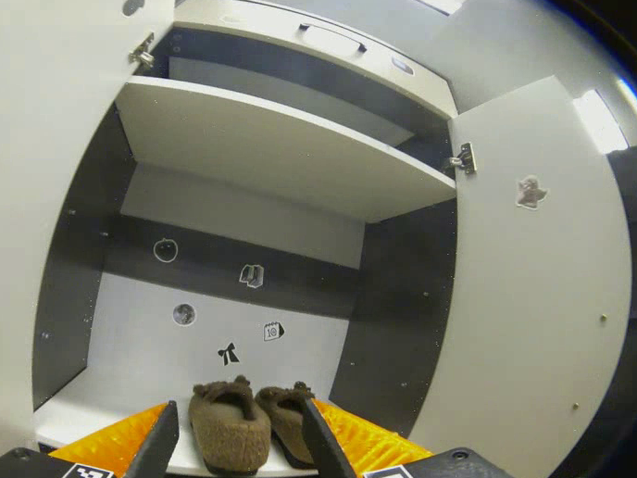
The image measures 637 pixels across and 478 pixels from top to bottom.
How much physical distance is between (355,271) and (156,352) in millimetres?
433

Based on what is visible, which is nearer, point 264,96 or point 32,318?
point 32,318

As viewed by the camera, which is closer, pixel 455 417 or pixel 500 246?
pixel 455 417

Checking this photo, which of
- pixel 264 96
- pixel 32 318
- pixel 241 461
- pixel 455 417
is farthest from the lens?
pixel 264 96

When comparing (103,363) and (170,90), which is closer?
(170,90)

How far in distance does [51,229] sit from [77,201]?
83 millimetres

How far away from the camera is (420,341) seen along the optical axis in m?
0.383

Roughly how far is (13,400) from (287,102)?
613 millimetres

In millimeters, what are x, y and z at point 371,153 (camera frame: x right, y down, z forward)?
(76, -130, 381)

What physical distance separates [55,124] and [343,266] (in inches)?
21.81

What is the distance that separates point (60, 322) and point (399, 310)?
19.37 inches

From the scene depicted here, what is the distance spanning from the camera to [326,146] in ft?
1.256

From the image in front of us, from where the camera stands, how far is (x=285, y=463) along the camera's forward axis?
0.252 m

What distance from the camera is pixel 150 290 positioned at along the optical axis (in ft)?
1.450

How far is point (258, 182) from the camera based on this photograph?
52.1cm

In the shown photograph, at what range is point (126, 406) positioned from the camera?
0.965 feet

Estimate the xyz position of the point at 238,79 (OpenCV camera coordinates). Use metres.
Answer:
(-0.115, -0.318, 0.431)

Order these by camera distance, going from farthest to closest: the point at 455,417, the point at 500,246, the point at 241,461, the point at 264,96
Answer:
the point at 264,96 → the point at 500,246 → the point at 455,417 → the point at 241,461

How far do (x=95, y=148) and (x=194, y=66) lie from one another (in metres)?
0.256

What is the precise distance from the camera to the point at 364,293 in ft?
1.877

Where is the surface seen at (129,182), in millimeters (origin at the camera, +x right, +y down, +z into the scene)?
(-335, -128, 452)

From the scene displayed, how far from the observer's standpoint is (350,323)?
57.9 cm

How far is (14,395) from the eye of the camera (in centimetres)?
10.8
